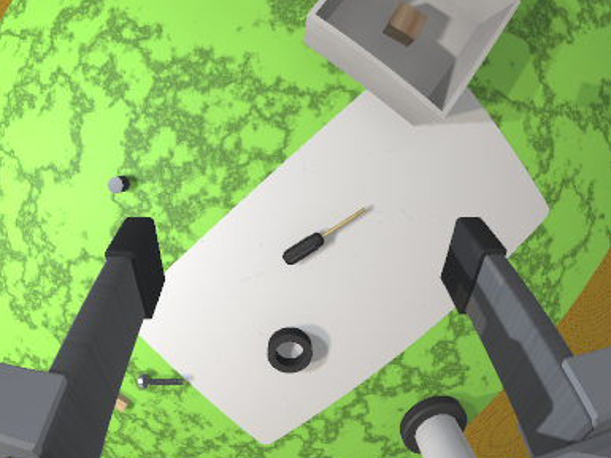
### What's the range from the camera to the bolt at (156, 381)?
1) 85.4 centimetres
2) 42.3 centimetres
2) 42.3 centimetres

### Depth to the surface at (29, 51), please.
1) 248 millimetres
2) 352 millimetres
2) 352 millimetres

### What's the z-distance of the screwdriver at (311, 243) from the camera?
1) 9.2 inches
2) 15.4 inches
2) 15.4 inches

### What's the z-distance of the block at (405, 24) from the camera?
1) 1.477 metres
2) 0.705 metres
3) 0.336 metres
3) 0.336 metres

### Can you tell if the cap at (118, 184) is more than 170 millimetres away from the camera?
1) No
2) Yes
2) Yes

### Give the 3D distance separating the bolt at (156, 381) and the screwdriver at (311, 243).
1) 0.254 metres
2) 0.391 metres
1) 0.254 metres

